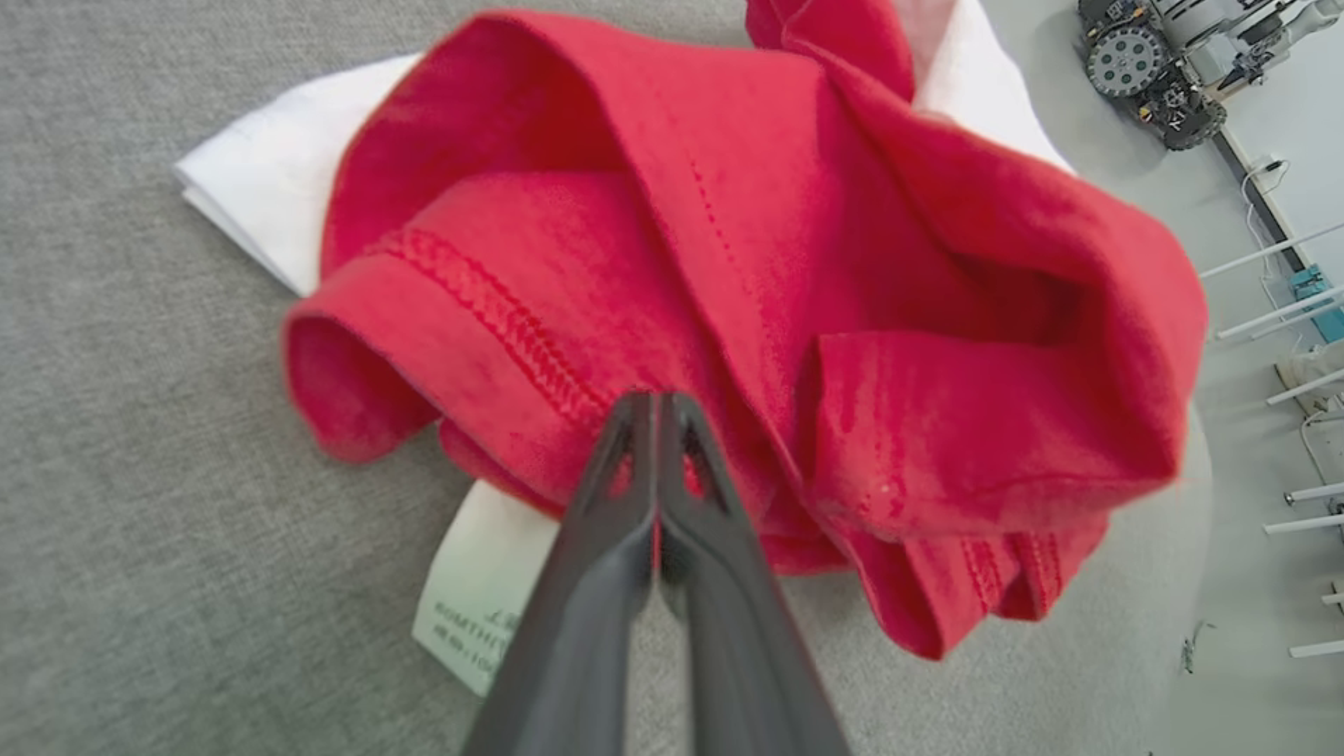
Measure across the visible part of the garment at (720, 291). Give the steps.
Real span ≈ 13.3 cm
Edge pixels: (580, 18), (904, 649)
Apparent span = sqrt((904 - 580)^2 + (649 - 18)^2) = 709 px
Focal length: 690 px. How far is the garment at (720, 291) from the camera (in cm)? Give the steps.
Distance = focal length * real span / apparent span = 690 * 13.3 / 709 = 12.9 cm
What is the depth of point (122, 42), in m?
0.125
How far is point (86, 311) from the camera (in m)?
0.105
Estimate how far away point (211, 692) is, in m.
0.096
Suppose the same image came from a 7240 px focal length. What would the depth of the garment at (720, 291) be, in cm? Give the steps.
Distance = focal length * real span / apparent span = 7240 * 13.3 / 709 = 135.8 cm
